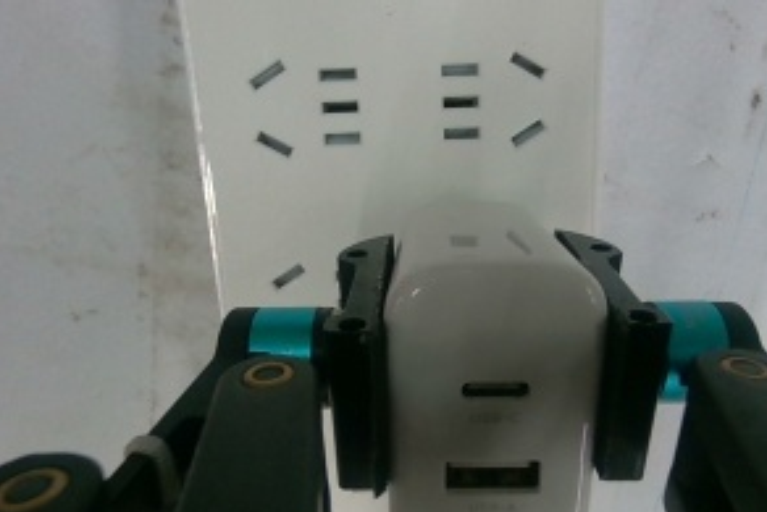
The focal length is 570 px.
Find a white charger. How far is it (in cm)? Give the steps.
Location: (495, 303)
Edges: (392, 392), (597, 392)
Size in the image = 597 - 392 = 205 px
Actual size ≈ 3.2 cm
Depth = focal length * actual size / size in the image = 570 * 3.2 / 205 = 8.9 cm
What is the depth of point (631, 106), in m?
0.148
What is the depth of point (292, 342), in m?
0.092
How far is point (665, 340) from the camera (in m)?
0.083
